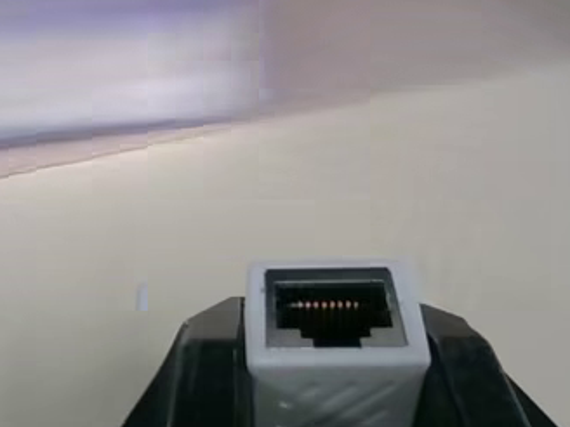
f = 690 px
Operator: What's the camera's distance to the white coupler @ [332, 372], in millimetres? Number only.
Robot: 73
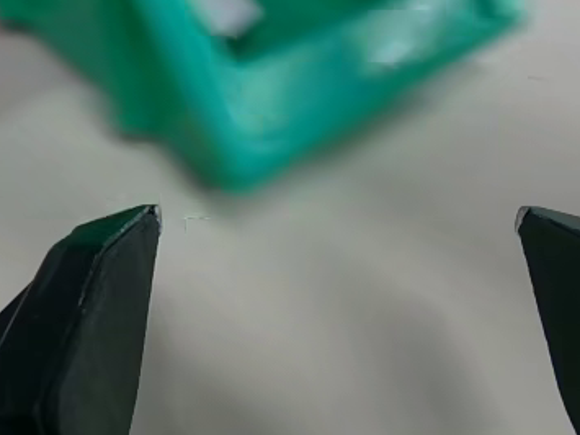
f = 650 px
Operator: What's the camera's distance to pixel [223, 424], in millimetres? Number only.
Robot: 139
